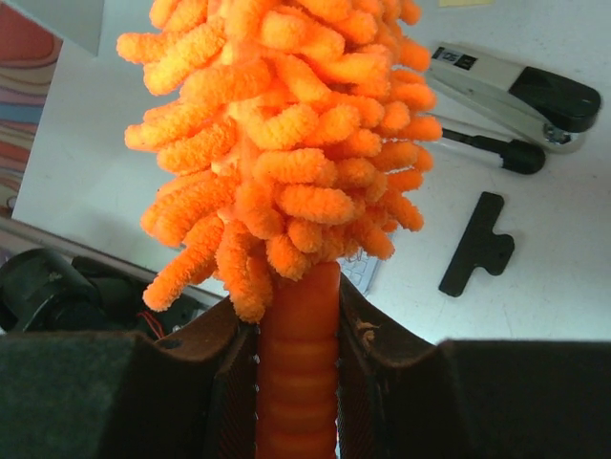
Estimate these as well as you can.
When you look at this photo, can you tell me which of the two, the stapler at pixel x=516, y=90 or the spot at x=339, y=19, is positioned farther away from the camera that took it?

The stapler at pixel x=516, y=90

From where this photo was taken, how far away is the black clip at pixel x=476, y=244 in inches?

13.4 in

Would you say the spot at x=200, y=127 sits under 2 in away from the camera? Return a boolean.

False

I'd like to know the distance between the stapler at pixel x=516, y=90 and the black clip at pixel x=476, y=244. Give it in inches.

5.2 in

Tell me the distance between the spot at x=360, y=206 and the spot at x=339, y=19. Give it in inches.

1.8 in

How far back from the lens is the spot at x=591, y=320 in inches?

12.3 in

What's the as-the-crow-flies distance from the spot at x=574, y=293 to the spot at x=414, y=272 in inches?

5.2 in

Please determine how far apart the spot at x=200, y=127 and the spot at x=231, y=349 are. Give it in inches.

2.2 in

